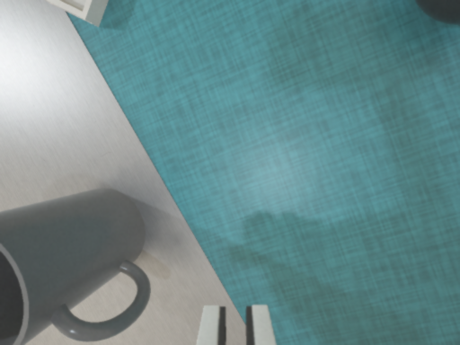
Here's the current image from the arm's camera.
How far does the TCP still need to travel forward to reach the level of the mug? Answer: 51 mm
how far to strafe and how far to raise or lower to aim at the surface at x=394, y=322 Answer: Right by 119 mm and down by 82 mm
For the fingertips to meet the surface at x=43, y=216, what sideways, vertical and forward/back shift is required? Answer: Left by 115 mm, up by 12 mm and forward by 66 mm
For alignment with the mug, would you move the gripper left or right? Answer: Left
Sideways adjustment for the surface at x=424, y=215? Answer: Right by 133 mm
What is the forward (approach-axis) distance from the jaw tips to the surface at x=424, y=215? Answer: 97 mm
